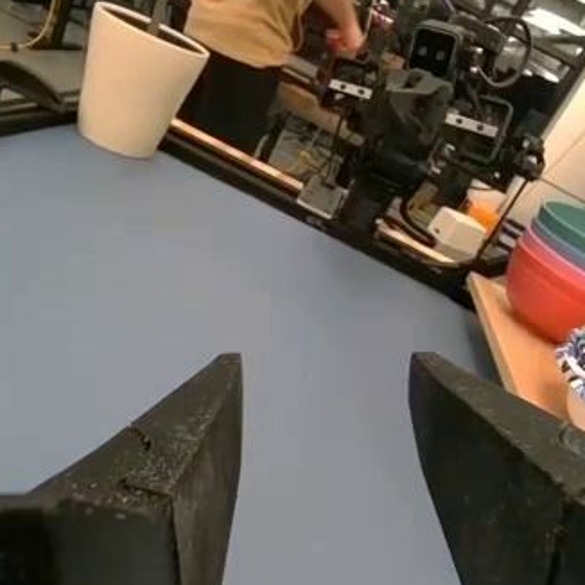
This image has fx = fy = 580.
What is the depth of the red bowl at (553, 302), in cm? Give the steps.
True size ≈ 6.5 cm
Opposite edges: (552, 339), (579, 286)
Size in the image = √((579 − 552)² + (339 − 286)²) = 59 px
Distance = focal length × true size ÷ size in the image = 580 × 6.5 ÷ 59 = 63.9 cm
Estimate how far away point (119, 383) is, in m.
0.335
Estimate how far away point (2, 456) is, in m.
0.260
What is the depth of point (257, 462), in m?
0.332
